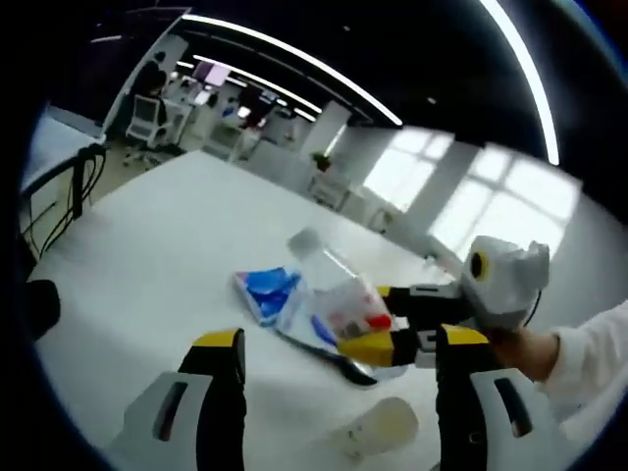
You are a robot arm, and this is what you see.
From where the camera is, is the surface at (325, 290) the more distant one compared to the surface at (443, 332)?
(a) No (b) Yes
b

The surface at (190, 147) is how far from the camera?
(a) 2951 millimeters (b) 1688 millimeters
a

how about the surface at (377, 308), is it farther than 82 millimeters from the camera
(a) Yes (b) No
a

